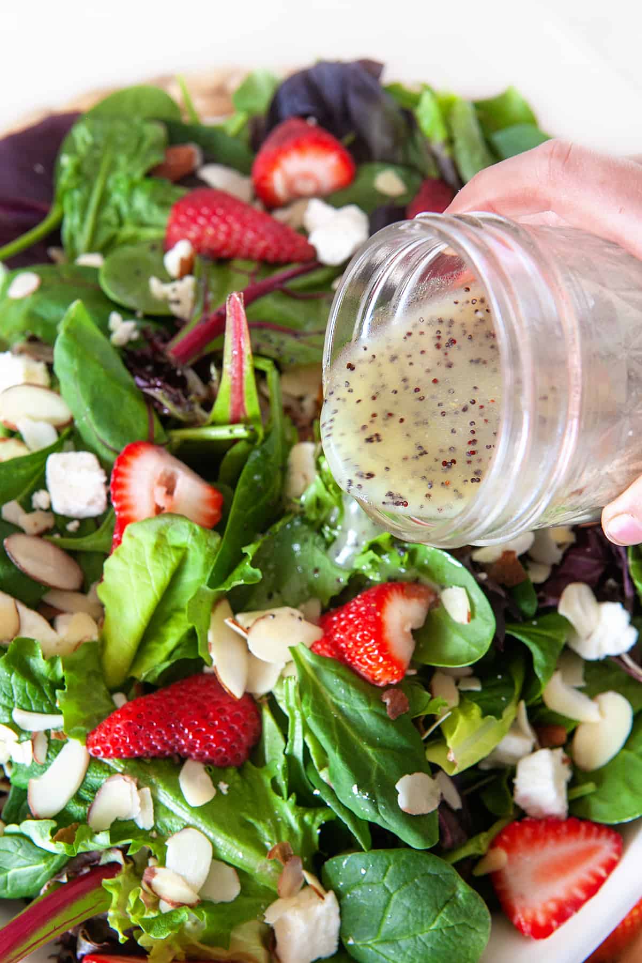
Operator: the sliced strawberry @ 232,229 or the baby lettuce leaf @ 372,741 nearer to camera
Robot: baby lettuce leaf
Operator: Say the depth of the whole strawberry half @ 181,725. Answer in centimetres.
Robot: 27.9
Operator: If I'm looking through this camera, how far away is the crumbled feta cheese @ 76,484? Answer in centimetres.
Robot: 30.1
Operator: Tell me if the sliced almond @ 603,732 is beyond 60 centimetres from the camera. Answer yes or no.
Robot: No
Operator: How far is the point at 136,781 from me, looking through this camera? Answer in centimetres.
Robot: 27.4
